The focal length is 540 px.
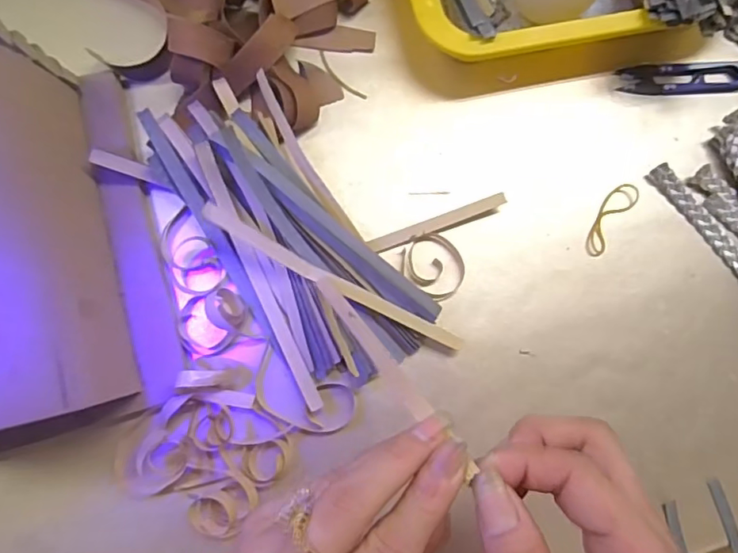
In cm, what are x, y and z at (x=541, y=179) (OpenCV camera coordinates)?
(12.0, -6.7, 36.4)

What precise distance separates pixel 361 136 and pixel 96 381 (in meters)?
0.214

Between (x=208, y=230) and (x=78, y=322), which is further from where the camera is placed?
(x=208, y=230)

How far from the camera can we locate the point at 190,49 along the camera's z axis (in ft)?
1.069

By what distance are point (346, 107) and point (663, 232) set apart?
0.236m

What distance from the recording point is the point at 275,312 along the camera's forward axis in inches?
13.29

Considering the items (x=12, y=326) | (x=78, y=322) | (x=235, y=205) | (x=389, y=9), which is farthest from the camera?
(x=389, y=9)

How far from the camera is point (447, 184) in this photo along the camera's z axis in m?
0.364

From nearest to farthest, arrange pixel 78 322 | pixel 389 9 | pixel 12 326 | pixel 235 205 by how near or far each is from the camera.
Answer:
1. pixel 12 326
2. pixel 78 322
3. pixel 235 205
4. pixel 389 9

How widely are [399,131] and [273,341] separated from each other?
0.533ft

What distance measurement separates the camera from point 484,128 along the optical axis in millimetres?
369

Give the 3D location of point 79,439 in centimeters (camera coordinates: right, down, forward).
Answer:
(-16.6, 9.5, 32.3)

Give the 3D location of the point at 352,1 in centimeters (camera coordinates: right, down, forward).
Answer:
(-1.0, -18.4, 36.8)

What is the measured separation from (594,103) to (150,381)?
1.134ft

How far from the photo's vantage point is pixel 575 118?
0.372 metres

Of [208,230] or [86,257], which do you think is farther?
[208,230]

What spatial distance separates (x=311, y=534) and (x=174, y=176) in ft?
0.772

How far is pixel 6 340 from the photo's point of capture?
252mm

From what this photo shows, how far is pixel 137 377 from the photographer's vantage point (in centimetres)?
31.6

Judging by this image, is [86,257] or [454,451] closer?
[454,451]

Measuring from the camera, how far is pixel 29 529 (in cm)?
31.9

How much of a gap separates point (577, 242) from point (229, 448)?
0.855 feet

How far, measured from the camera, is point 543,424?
0.201 metres
